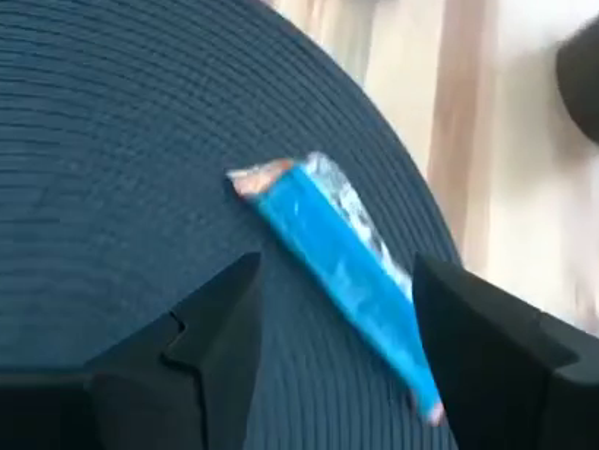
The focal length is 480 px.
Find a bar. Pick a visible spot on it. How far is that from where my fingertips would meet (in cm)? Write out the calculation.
Where the fingertips would meet: pixel (341, 271), depth ~ 10.9 cm
Bar: pixel (341, 268), depth ~ 18.0 cm
Ahead = object depth - fingertip depth = 18.0 - 10.9 = 7.1 cm
Right of the fingertips ~ 0.7 cm
Down from the fingertips ~ 1.1 cm
Total distance = sqrt(ahead**2 + right**2 + down**2) = sqrt(7.1**2 + 0.7**2 + 1.1**2) = 7.2 cm
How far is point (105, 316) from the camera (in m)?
0.150
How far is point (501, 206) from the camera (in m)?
0.254
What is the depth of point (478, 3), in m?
0.288
